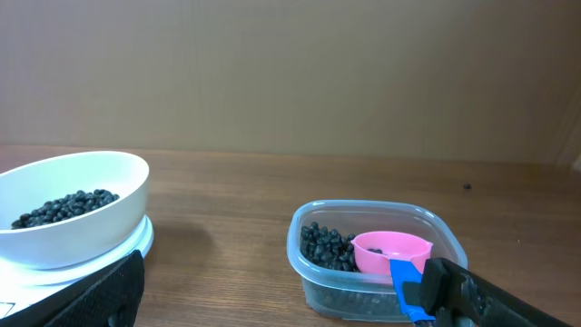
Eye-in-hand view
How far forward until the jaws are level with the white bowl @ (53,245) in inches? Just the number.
5.1
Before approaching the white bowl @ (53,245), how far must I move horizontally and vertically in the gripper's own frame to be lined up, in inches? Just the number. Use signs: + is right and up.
[-8.1, -4.0]
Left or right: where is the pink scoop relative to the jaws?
right
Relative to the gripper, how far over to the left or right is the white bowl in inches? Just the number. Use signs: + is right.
-8.1
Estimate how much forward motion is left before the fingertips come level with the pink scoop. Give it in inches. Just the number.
7.0
